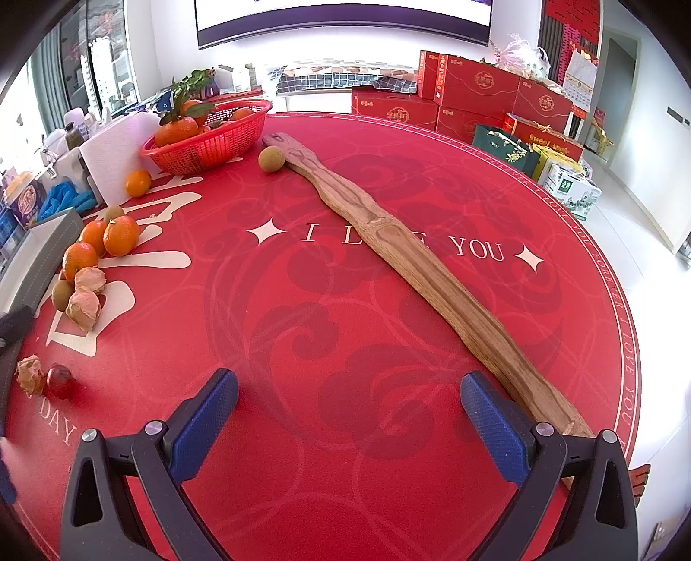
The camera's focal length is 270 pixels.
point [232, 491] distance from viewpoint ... 83mm
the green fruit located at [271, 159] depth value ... 216mm
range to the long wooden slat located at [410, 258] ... 150mm
